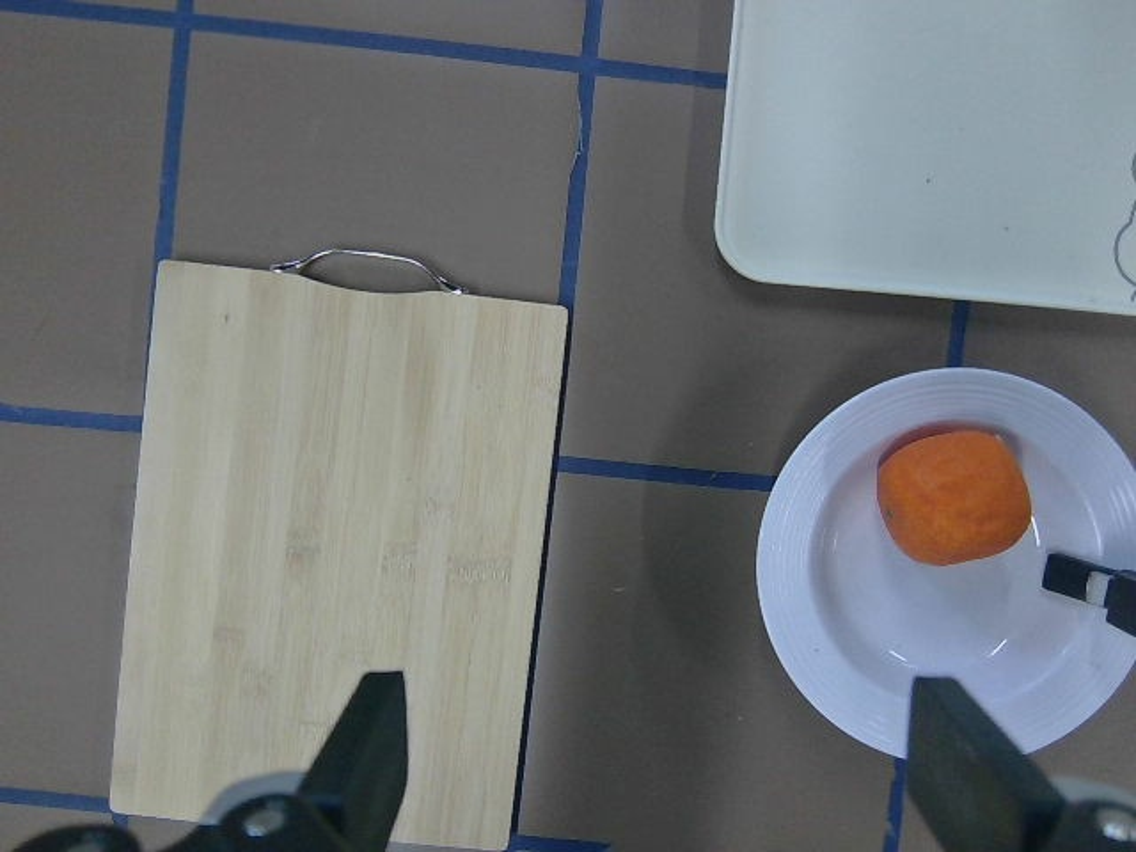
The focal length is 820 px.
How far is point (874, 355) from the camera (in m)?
0.513
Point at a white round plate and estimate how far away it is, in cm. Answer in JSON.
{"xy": [861, 620], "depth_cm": 51.3}
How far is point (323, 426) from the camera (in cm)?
50.2
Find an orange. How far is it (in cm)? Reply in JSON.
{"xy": [952, 496], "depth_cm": 46.2}
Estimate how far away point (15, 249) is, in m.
0.498
